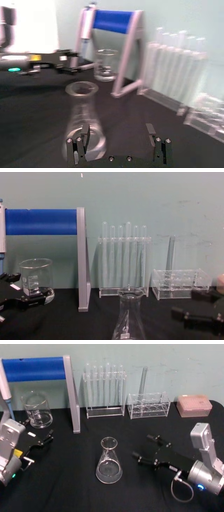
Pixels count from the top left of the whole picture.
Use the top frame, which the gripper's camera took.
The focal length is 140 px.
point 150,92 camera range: 51.4 cm.
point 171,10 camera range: 41.7 cm.
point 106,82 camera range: 57.8 cm.
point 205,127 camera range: 36.4 cm.
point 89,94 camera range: 22.5 cm.
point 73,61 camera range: 63.4 cm.
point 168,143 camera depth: 13.4 cm.
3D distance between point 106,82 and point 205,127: 36.8 cm.
